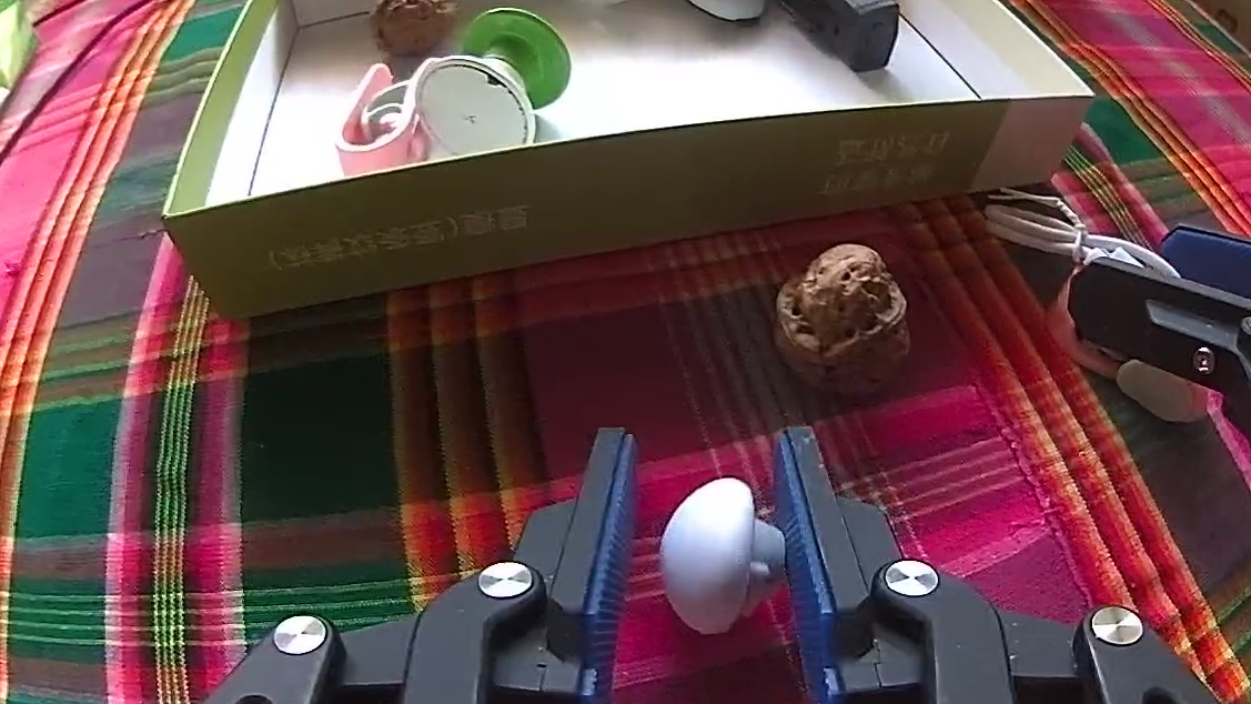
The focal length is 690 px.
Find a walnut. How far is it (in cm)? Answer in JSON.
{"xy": [844, 313], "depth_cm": 12.6}
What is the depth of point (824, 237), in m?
0.17
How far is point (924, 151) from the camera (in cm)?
16.6
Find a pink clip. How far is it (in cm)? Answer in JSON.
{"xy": [394, 142], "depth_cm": 15.5}
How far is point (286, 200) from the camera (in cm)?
11.7
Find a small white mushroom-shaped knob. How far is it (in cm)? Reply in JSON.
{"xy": [720, 554], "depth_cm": 9.4}
